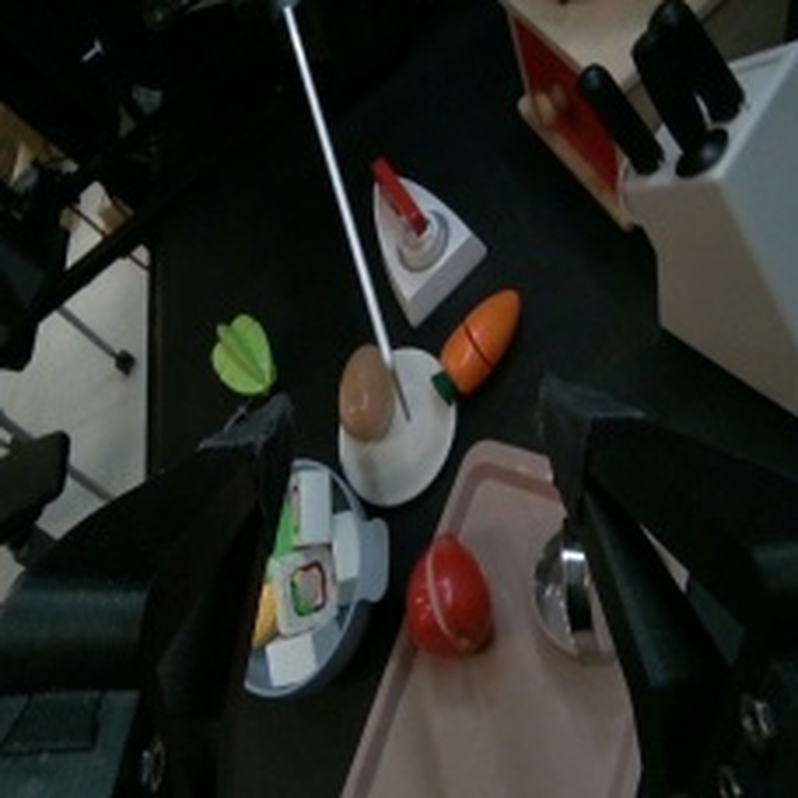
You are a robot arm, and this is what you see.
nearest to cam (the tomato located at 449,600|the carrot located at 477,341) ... the tomato
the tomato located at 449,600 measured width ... 1.9 inches
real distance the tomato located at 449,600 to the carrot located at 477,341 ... 5.6 inches
